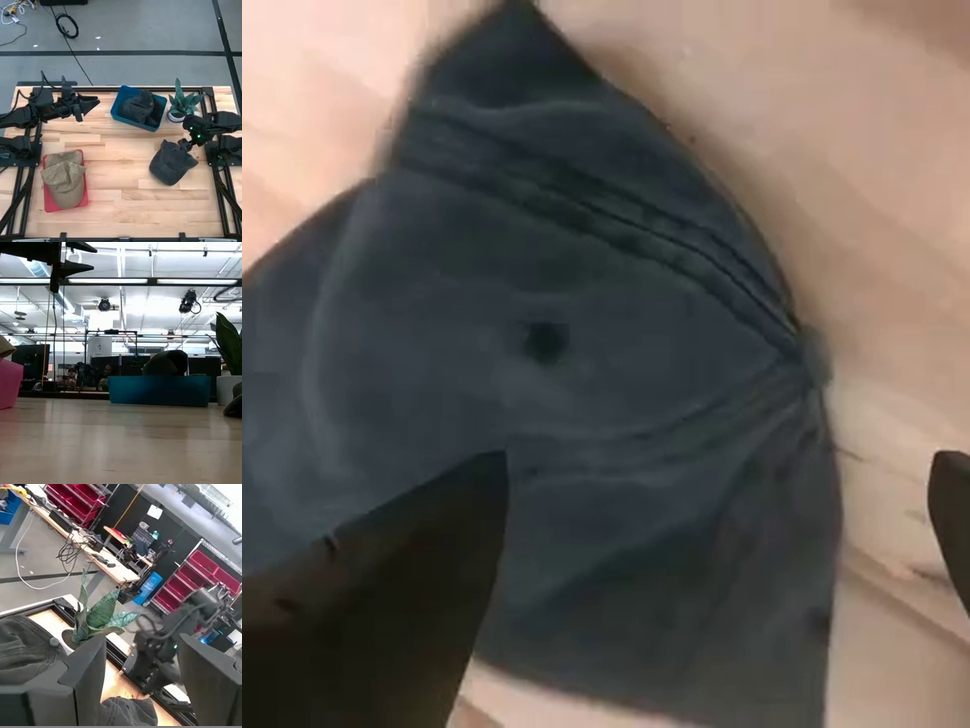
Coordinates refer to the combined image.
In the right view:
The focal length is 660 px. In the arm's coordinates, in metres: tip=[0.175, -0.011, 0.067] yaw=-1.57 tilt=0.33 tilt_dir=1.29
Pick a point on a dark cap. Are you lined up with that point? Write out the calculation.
Dark cap: at (526, 405)
Going straight down, the gripper lands at: (784, 373)
Offset right in the picture ≈ -0.060 m
Offset up in the picture ≈ -0.006 m
Picture right, in the arm's axes = (cos(yaw), sin(yaw)) = (cos(-1.57), sin(-1.57)) = (0.001, -1.000)
Picture up, in the arm's axes = (-sin(yaw), cos(yaw)) = (1.000, 0.001)
Move = offset right × picture right + offset up × picture up = -0.060 × (0.001, -1.000) + (-0.006) × (1.000, 0.001) = (-0.006, 0.060) m
New position = tip + move = (0.175, -0.011) + (-0.006, 0.060) = (0.169, 0.049) m
Distance to move = √((-0.006)² + 0.060²) = 0.060 m
Lined up (within 0.02 m)? 0.060 ≥ 0.02, so no
